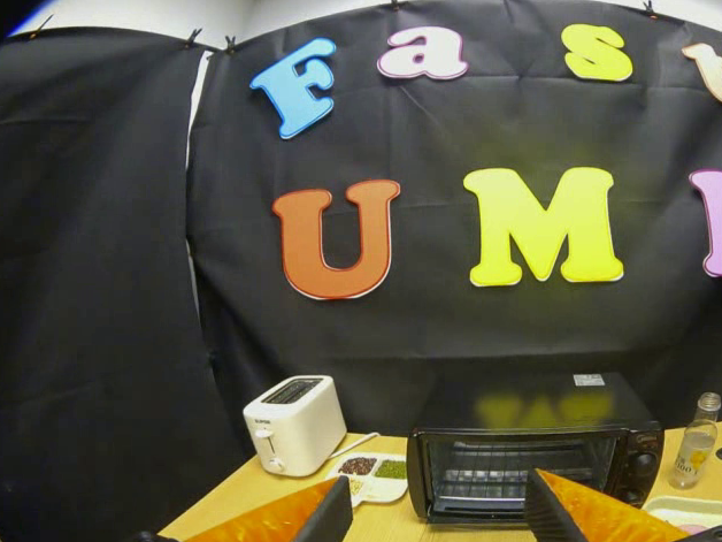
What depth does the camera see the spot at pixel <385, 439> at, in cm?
63.2 centimeters.
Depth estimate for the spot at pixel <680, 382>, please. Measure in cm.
Approximately 52.4 centimeters.
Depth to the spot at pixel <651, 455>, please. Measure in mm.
I'd estimate 268 millimeters.
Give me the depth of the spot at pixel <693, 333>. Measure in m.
That's 0.513 meters.
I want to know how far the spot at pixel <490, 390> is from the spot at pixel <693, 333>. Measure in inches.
The distance is about 19.6 inches.
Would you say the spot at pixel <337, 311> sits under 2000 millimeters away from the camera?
yes
